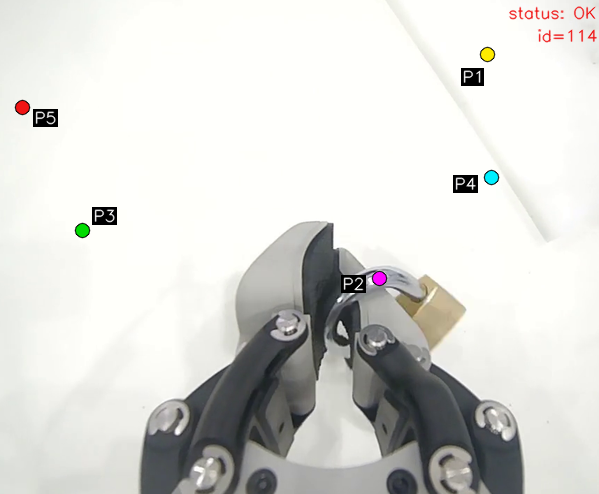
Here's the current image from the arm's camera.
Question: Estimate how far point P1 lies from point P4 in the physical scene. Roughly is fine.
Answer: 7 cm

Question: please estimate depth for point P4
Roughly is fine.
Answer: 17 cm

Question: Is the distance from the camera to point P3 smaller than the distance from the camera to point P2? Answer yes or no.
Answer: No

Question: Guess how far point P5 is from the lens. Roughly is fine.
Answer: 17 cm

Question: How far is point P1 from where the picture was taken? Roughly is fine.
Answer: 18 cm

